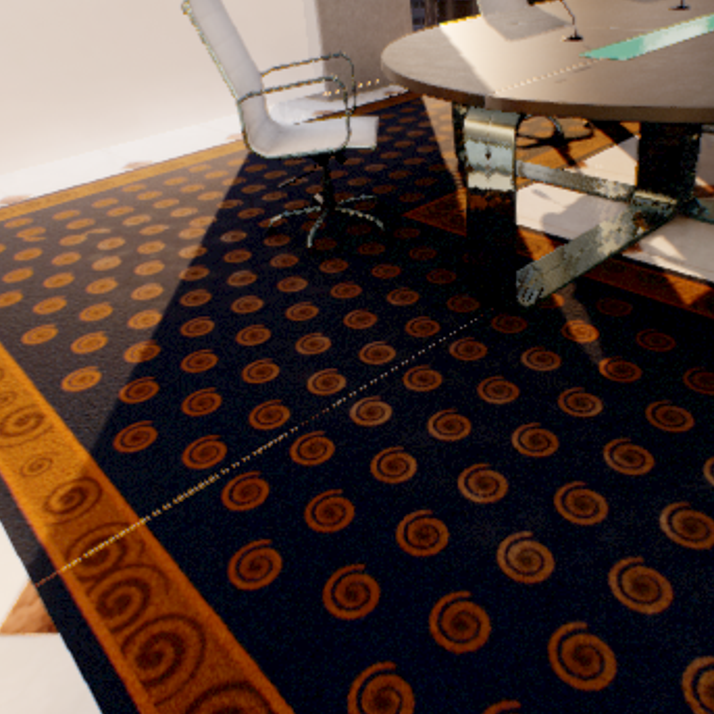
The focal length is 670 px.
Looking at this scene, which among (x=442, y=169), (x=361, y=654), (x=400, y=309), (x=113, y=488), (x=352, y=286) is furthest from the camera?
(x=442, y=169)

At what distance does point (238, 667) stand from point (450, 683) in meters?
0.40

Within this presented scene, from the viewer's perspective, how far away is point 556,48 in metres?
2.42

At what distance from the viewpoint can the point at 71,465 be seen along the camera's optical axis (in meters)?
1.90

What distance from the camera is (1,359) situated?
2.42 metres

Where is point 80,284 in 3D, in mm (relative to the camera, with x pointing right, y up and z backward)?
(-1144, 320, -2866)

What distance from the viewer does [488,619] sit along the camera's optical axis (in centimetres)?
135

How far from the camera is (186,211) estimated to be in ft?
11.4

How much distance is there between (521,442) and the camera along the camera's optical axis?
5.73 feet

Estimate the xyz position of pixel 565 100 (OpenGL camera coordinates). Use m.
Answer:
(0.58, 0.72, -1.75)

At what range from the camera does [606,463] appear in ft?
5.40

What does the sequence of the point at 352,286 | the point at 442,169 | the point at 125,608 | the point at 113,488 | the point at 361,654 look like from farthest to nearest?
the point at 442,169 → the point at 352,286 → the point at 113,488 → the point at 125,608 → the point at 361,654

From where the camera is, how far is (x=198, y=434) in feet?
6.38

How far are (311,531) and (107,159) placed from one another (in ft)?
12.2

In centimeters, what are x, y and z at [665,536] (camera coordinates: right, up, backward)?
(68, -38, -145)

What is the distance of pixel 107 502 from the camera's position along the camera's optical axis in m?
1.77

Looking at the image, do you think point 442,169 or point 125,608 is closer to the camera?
point 125,608

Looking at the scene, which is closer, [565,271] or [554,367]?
[554,367]

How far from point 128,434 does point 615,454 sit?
134 cm

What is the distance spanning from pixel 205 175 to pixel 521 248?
2121 millimetres

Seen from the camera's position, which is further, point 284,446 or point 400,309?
point 400,309

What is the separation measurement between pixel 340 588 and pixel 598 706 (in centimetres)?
54

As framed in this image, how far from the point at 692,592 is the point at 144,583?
1.14 m
